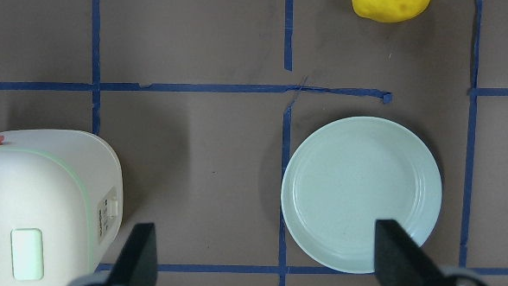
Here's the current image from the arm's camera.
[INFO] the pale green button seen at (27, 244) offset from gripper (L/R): Left by 18 cm
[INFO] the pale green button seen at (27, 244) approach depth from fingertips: 16 cm
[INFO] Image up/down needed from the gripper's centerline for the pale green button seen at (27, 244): Down
